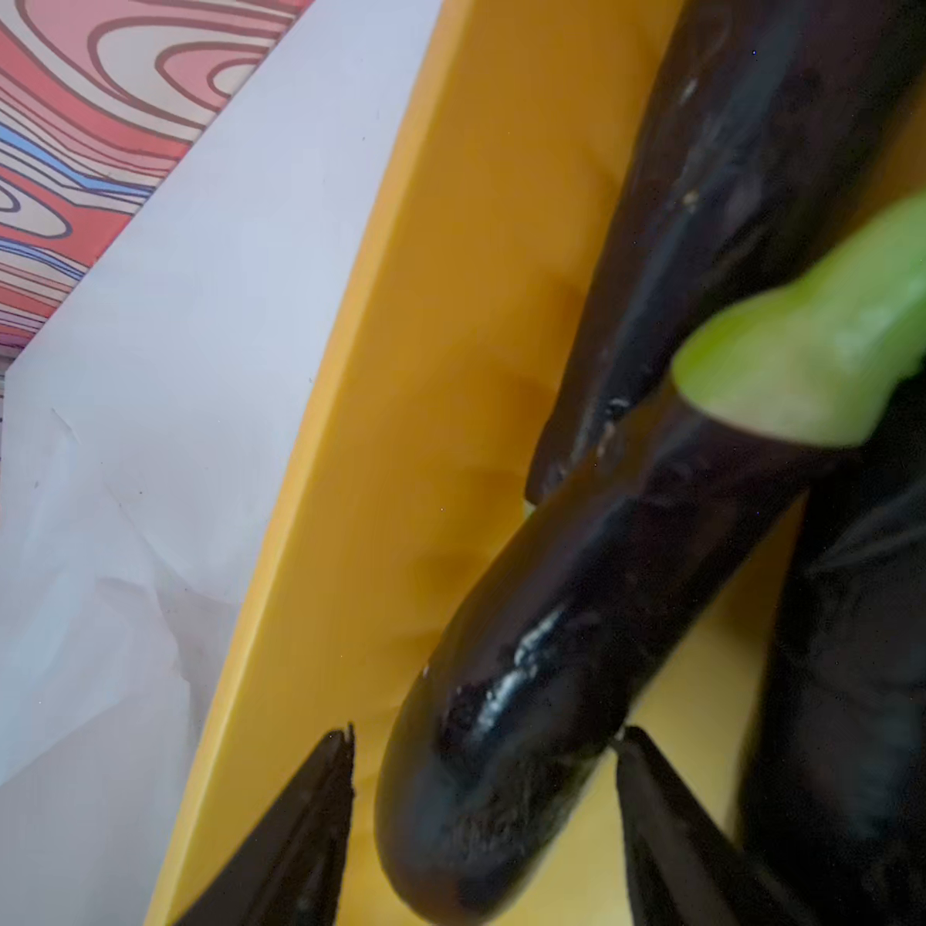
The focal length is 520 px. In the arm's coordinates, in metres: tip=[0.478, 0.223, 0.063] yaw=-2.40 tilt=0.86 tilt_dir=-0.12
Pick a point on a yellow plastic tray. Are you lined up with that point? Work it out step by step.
Yellow plastic tray: pixel (350, 481)
Where the gripper would land if it went straight down: (491, 757)
Offset right in the image ≈ -0.025 m
Offset up in the image ≈ 0.047 m
Image right, in the arm's axes = (cos(yaw), sin(yaw)) = (cos(-2.40), sin(-2.40)) = (-0.737, -0.675)
Image up, in the arm's axes = (-sin(yaw), cos(yaw)) = (0.675, -0.737)
Move = offset right × image right + offset up × image up = -0.025 × (-0.737, -0.675) + 0.047 × (0.675, -0.737) = (0.050, -0.018) m
Goal = tip + move = (0.478, 0.223) + (0.050, -0.018) = (0.528, 0.205) m
Length of the move = √(0.050² + (-0.018)²) = 0.053 m
Lined up (within 0.02 m)? 0.053 ≥ 0.02, so no
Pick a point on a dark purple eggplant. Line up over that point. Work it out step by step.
Dark purple eggplant: pixel (536, 680)
Where the gripper would land if it went straight down: (491, 757)
Offset right in the image ≈ 0.016 m
Offset up in the image ≈ 0.018 m
Image right, in the arm's axes = (cos(yaw), sin(yaw)) = (cos(-2.40), sin(-2.40)) = (-0.737, -0.675)
Image up, in the arm's axes = (-sin(yaw), cos(yaw)) = (0.675, -0.737)
Move = offset right × image right + offset up × image up = 0.016 × (-0.737, -0.675) + 0.018 × (0.675, -0.737) = (0.000, -0.024) m
Goal = tip + move = (0.478, 0.223) + (0.000, -0.024) = (0.478, 0.199) m
Length of the move = √(0.000² + (-0.024)²) = 0.024 m
Lined up before moving (within 0.02 m)? 0.024 ≥ 0.02, so no
